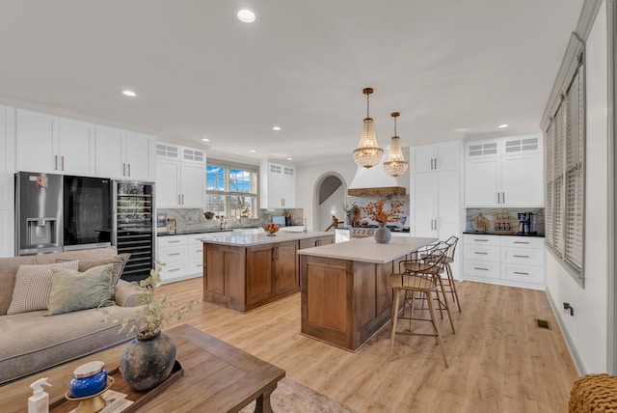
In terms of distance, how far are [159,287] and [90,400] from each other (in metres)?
4.11

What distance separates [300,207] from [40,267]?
21.1 feet

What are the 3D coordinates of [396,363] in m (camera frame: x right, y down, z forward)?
(0.76, 1.35, 2.47)

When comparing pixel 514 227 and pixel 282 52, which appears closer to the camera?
pixel 282 52

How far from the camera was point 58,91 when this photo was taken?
317cm

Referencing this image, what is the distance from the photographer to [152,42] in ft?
7.40

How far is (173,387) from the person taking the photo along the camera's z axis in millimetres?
1321

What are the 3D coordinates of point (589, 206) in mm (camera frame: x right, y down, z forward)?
(1931, -3, 1966)

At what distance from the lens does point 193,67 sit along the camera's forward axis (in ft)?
8.70

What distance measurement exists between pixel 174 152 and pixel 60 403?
4.82 m

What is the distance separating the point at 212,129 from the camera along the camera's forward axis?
4770 millimetres

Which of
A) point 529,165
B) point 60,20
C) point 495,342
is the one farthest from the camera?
point 529,165

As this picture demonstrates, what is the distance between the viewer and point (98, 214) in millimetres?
4137

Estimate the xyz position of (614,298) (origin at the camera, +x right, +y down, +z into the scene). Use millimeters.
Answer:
(1633, 491, 1526)

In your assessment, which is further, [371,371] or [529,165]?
[529,165]

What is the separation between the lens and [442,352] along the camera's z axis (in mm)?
2406

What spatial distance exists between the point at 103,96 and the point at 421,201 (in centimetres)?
527

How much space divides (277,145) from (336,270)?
3.81 m

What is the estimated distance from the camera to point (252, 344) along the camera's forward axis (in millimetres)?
2826

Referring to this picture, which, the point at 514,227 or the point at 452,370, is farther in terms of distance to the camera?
the point at 514,227

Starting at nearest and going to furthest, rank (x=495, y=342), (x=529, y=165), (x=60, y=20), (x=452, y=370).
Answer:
(x=60, y=20), (x=452, y=370), (x=495, y=342), (x=529, y=165)

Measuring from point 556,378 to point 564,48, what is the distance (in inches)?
105

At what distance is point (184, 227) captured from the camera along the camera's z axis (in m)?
6.09
